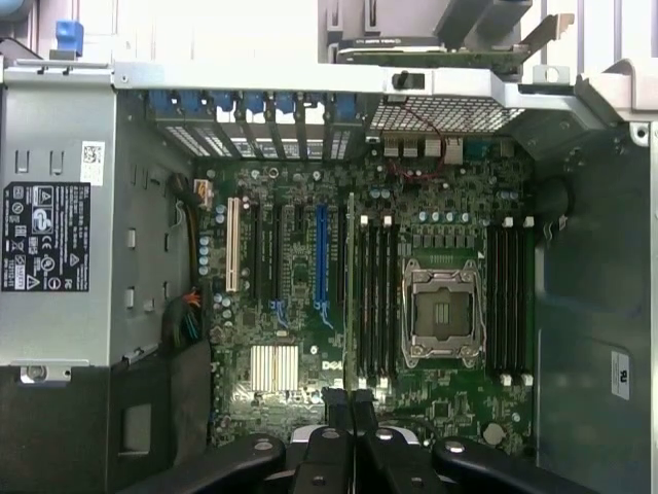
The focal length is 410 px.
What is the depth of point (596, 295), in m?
0.301
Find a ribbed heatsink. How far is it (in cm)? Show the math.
Pixel: (276, 369)
Edges: (274, 344), (274, 392)
Span in the image = 392 - 344 = 48 px
Actual span: about 4.5 cm
Distance from the camera = focal length * actual span / span in the image = 410 * 4.5 / 48 = 38.4 cm
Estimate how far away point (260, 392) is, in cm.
37.9
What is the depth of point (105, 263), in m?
0.236
